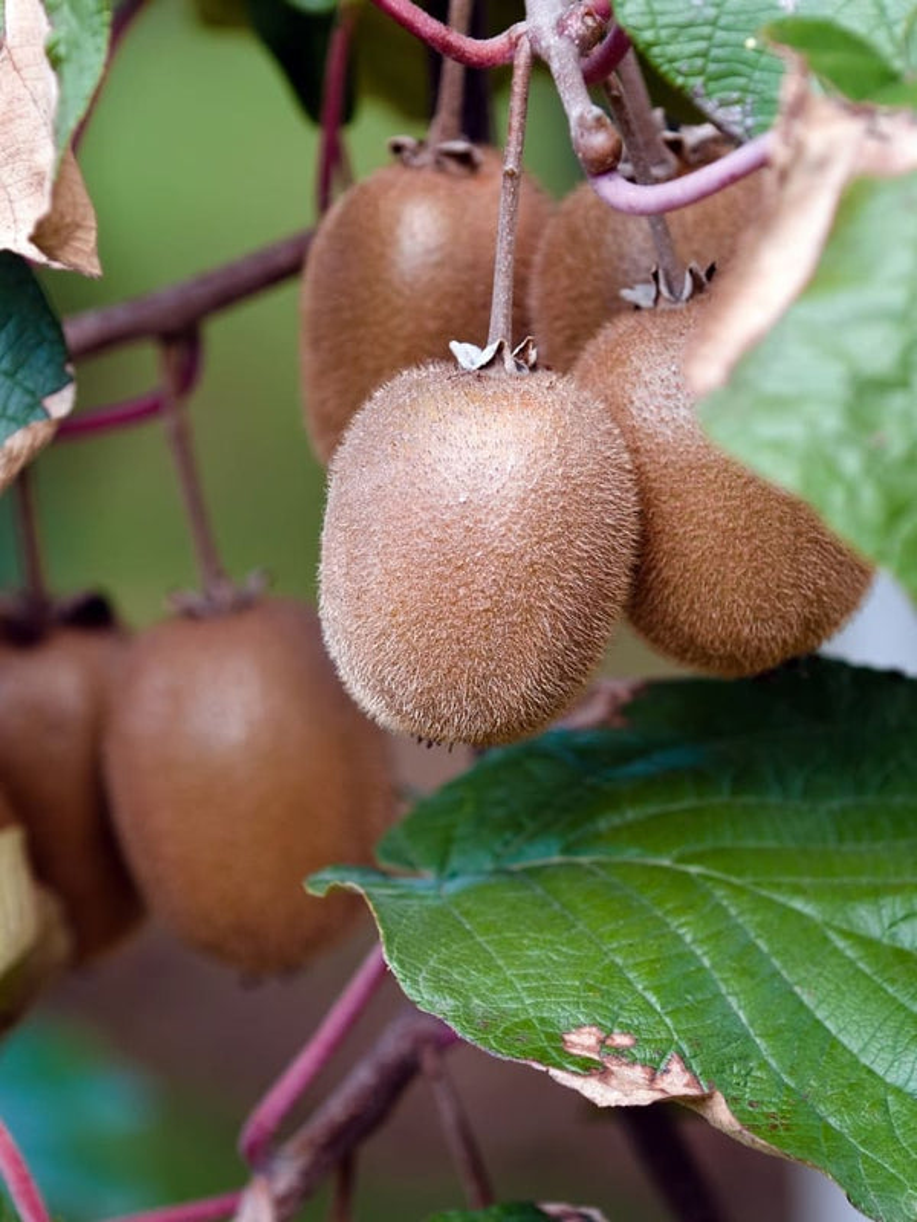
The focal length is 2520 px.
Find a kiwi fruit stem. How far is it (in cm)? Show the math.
Location: (509, 205)
Edge pixels: (506, 367), (521, 40)
Span in pixels = sqrt((521 - 506)**2 + (367 - 40)**2) = 327 px
True span ~ 5.5 cm
Distance from the camera = focal length * true span / span in pixels = 2520 * 5.5 / 327 = 42.4 cm
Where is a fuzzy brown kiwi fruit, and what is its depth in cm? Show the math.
Location: (476, 552)
Edge pixels: (439, 741), (506, 375)
Span in pixels = sqrt((506 - 439)**2 + (741 - 375)**2) = 372 px
True span ~ 6.3 cm
Distance from the camera = focal length * true span / span in pixels = 2520 * 6.3 / 372 = 42.7 cm
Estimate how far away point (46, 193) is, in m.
0.40
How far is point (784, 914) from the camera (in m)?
0.48
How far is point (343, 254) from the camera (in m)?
0.52
